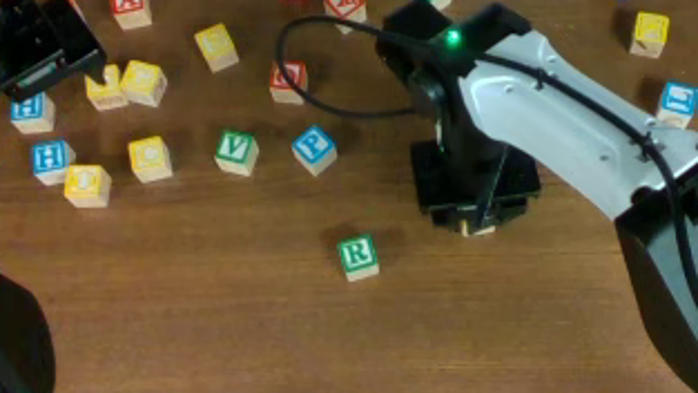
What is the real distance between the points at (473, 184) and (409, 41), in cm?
12.8
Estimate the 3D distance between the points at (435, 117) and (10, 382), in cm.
31.8
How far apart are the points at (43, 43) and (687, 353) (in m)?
0.469
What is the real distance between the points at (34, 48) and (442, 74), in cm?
28.2
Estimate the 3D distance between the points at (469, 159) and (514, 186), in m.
0.072
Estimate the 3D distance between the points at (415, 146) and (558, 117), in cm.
27.1
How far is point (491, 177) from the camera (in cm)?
80.0
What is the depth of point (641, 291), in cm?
55.2
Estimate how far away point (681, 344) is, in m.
0.546
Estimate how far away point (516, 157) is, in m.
0.847
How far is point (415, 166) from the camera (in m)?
0.842
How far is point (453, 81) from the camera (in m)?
0.667
